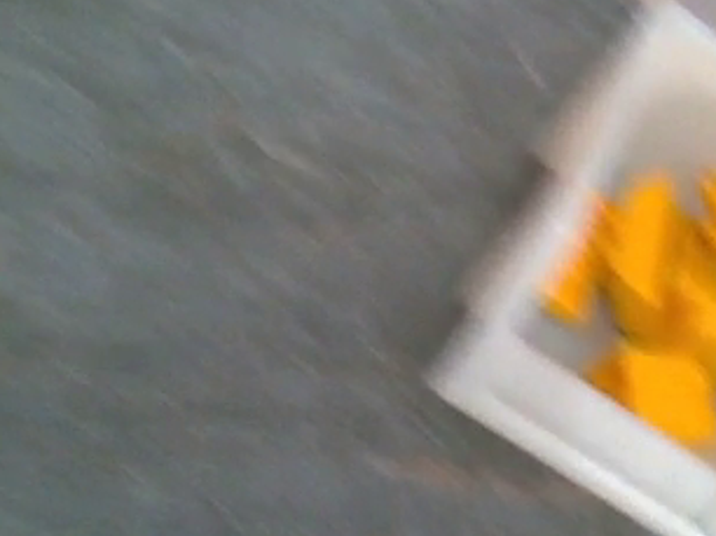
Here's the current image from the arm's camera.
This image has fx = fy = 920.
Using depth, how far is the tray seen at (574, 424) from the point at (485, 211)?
11.3 cm
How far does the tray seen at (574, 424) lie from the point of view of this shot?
28.7 cm
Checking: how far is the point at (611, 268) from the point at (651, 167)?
7.4 cm
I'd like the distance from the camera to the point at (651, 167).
39.4 cm
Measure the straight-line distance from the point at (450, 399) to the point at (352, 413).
3.5 cm
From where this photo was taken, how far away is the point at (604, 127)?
30.4 cm
